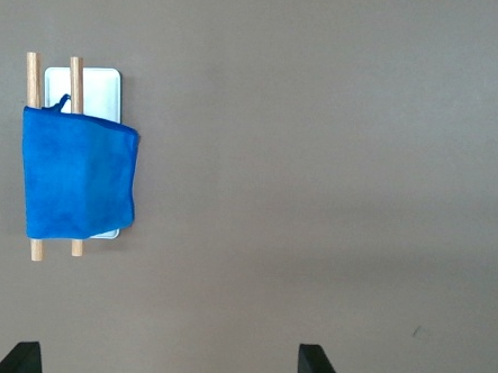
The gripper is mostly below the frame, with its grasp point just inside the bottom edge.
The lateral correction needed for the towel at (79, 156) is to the left.
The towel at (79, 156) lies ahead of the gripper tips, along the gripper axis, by 37 centimeters.
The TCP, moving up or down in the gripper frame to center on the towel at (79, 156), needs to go 9 centimeters up.
